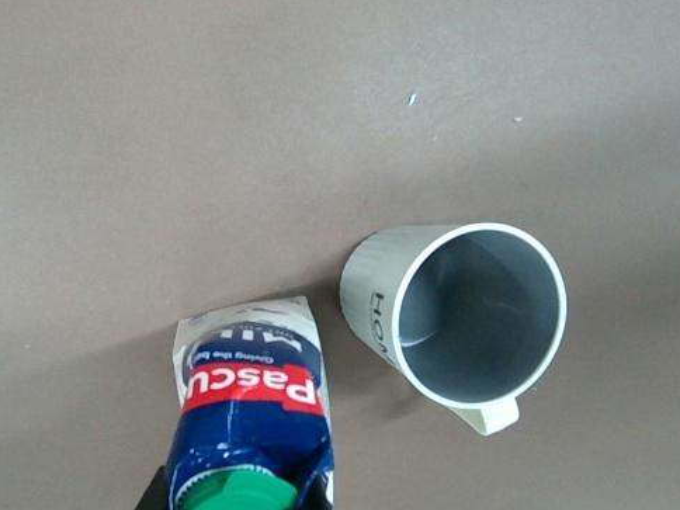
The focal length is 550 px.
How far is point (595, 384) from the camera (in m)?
0.359
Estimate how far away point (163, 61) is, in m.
0.290
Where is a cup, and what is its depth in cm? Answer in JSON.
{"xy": [471, 323], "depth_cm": 31.6}
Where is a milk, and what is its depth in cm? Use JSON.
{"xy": [246, 378], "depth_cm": 16.4}
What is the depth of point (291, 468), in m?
0.145
